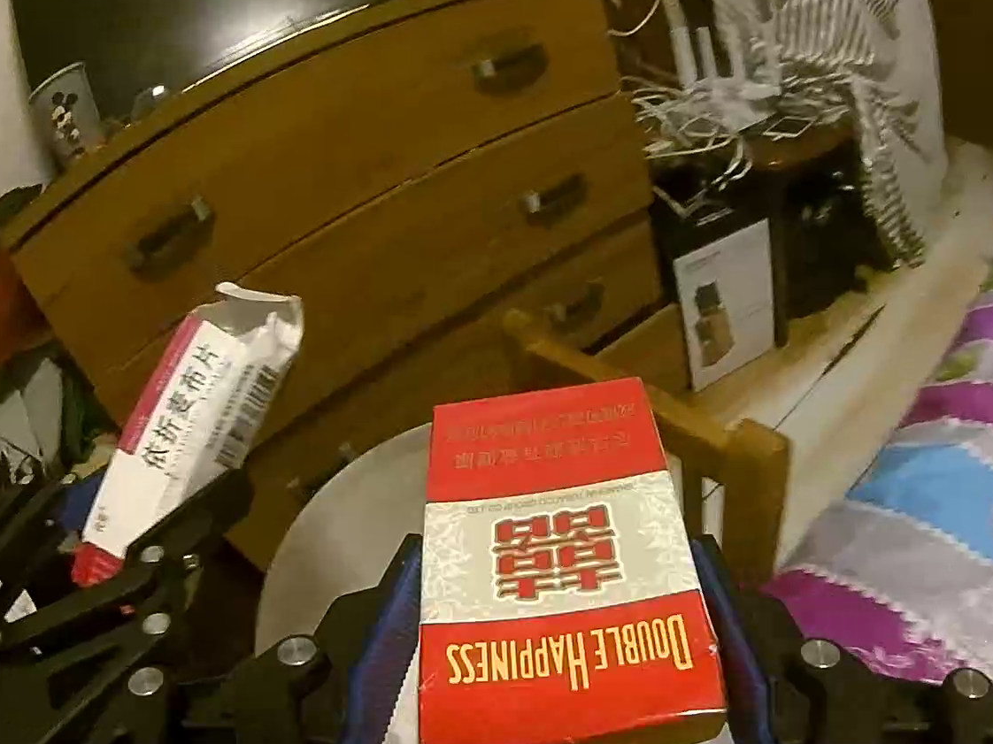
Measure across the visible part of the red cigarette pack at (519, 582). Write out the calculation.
Real span: about 5.1 cm
Endpoints: (422, 597), (691, 557)
Span in the image = sqrt((691 - 422)^2 + (597 - 557)^2) = 272 px
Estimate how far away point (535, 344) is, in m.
0.402
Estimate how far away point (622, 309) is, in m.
0.837
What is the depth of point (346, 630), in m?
0.081
